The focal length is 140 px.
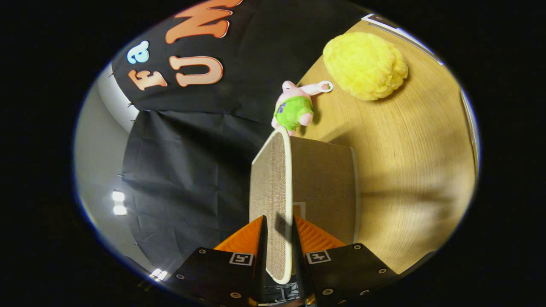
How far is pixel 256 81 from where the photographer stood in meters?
0.675

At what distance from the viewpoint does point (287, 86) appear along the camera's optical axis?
1.577ft

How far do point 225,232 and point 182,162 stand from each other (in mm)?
655

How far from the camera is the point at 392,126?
0.551ft

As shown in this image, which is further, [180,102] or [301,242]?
[180,102]

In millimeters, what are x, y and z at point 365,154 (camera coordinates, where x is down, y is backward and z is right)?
(-11, -233, 172)

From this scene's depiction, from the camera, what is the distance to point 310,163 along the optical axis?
7.65 inches

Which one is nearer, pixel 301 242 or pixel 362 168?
pixel 301 242

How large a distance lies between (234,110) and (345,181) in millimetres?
1003

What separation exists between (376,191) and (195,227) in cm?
105.1

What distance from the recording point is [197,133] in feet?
3.137

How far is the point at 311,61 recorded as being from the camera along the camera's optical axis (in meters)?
0.471

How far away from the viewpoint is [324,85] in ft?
1.061

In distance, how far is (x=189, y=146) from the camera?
2.950ft

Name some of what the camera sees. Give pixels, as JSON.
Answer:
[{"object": "box lid", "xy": [273, 187]}]

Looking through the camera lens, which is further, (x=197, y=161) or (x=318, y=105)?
(x=197, y=161)

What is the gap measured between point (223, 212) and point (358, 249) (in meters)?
0.950

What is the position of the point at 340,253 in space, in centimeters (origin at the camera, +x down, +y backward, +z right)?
(6.8, -6.2, 4.0)
